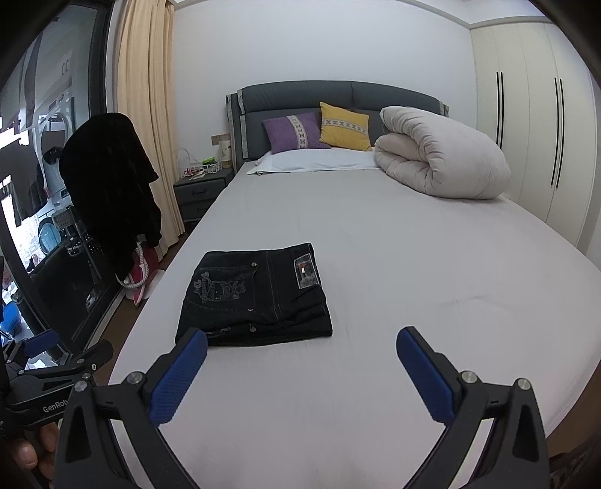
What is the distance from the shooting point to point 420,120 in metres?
0.75

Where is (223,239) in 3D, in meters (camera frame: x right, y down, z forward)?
(-0.206, -0.052, 0.589)

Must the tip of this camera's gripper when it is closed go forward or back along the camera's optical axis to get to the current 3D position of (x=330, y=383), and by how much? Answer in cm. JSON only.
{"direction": "forward", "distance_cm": 12.2}

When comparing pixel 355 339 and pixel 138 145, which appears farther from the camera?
pixel 138 145

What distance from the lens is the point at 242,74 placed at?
53.45 inches

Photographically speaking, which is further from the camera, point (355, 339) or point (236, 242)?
point (236, 242)

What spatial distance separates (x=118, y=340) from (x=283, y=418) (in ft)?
4.14

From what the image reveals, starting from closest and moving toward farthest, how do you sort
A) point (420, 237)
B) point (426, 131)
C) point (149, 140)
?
point (420, 237)
point (426, 131)
point (149, 140)

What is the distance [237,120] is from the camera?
1553mm

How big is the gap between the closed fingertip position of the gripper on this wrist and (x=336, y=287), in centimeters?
28.3

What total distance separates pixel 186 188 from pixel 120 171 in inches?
27.24

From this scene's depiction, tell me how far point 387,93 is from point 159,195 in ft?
6.25

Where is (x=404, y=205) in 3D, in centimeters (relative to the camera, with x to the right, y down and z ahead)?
(35.9, -18.5, 73.0)

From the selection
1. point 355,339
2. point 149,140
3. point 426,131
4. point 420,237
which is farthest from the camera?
point 149,140

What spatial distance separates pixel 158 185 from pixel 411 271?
1698mm

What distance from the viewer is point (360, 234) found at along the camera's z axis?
0.57 meters

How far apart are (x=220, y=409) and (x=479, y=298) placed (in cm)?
45.8

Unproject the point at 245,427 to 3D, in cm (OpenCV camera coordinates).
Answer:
(-6.2, 18.9, 20.3)

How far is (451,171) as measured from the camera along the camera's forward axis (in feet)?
2.35

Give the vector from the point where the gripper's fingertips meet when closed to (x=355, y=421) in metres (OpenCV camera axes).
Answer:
(0.060, 0.144, 0.077)

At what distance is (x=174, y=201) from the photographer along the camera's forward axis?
1633 millimetres

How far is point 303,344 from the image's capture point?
1.002 feet

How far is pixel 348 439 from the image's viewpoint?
0.19 m

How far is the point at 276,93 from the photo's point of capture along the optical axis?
143.3cm

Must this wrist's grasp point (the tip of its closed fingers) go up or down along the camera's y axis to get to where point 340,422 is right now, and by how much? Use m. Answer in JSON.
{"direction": "down", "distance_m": 0.145}

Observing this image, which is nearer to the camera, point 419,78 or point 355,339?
point 355,339

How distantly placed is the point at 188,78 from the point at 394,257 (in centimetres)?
207.8
